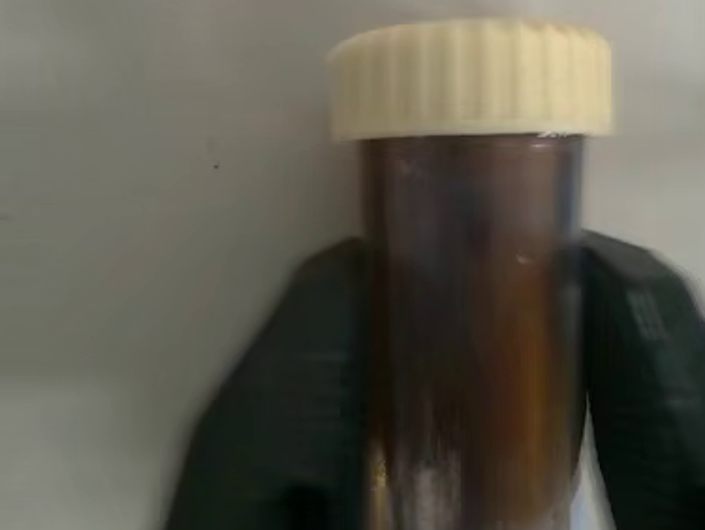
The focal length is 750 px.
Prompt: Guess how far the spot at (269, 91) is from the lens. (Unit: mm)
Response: Close to 102 millimeters.

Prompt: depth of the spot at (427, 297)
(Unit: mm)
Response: Somewhere near 82 millimeters.

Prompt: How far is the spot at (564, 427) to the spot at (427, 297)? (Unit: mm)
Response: 22 millimeters or so.

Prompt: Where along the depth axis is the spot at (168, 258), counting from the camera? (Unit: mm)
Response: Depth: 103 millimeters.

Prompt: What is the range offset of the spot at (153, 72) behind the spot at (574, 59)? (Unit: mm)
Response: It's 22 millimeters farther away.

